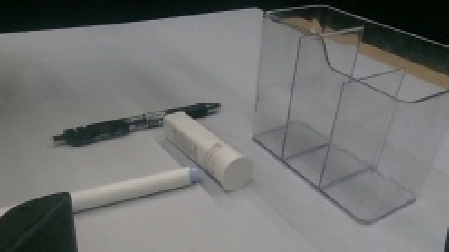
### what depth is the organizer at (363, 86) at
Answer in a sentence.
The distance from the camera to the organizer at (363, 86) is 21.6 centimeters.

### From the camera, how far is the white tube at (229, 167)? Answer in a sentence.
Seen from the camera, the white tube at (229, 167) lies at a depth of 26.0 centimeters.

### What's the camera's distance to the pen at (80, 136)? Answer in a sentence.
In this image, the depth of the pen at (80, 136) is roughly 30.8 centimeters.

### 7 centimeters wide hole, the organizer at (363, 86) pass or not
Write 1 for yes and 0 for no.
0

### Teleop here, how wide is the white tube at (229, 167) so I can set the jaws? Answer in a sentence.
The width across the white tube at (229, 167) works out to 2.2 centimeters.

